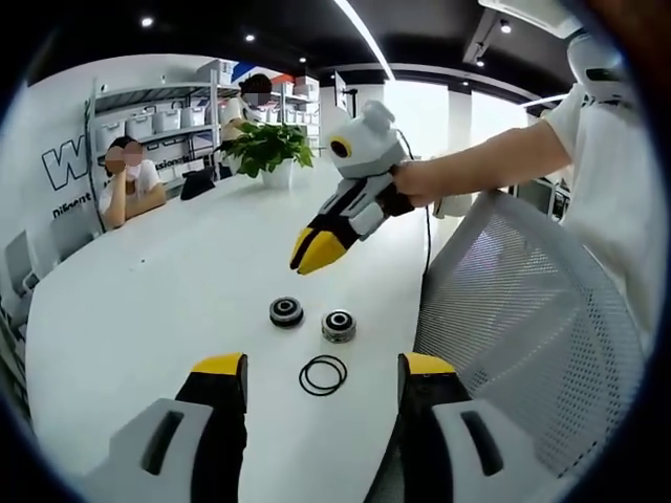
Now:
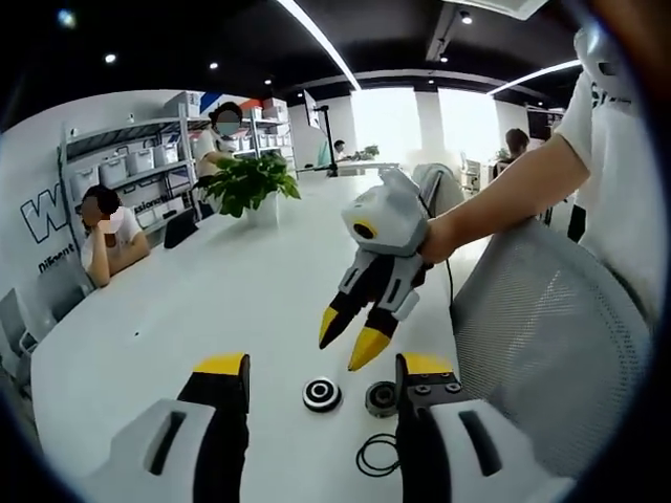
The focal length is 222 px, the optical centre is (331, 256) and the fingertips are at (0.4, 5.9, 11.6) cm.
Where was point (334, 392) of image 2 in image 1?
[297, 309]
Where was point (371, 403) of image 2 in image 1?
[327, 326]
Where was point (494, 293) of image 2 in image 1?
[468, 260]
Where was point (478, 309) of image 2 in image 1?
[451, 274]
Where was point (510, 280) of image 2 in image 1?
[481, 246]
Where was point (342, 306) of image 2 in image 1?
[317, 224]
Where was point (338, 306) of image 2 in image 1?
[314, 225]
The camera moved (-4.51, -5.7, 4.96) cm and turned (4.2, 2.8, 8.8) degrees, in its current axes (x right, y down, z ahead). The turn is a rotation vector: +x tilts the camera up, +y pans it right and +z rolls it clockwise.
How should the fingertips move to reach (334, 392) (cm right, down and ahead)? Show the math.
Match in image 1: (297, 309)
Lens distortion: too large to triangulate
Depth by eye ~ 21.5 cm
Right of the camera ~ 0.3 cm
Down from the camera ~ 15.3 cm
Offset = (right, down, depth) - fingertips = (0.3, 15.3, 21.5) - (0.4, 5.9, 11.6) = (-0.1, 9.4, 9.9) cm
Between the fingers? no
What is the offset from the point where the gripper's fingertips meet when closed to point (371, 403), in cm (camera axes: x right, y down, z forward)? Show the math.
Match in image 1: (327, 326)
Lens distortion: too large to triangulate
Depth by eye ~ 19.5 cm
Right of the camera ~ 4.2 cm
Down from the camera ~ 15.7 cm
Offset = (right, down, depth) - fingertips = (4.2, 15.7, 19.5) - (0.4, 5.9, 11.6) = (3.8, 9.8, 7.9) cm
Between the fingers? no
